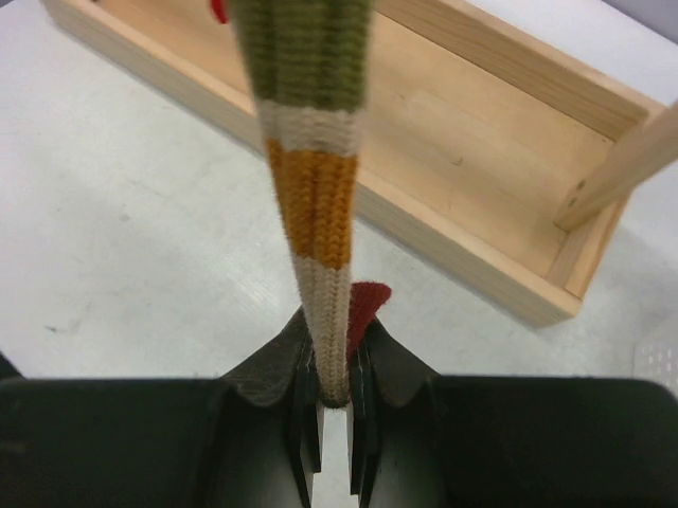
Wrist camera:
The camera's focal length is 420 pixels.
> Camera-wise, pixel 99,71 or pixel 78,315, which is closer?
pixel 78,315
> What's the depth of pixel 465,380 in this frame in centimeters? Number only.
3.4
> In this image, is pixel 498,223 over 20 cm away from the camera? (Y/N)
Y
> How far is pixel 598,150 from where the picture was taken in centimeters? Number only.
41.4
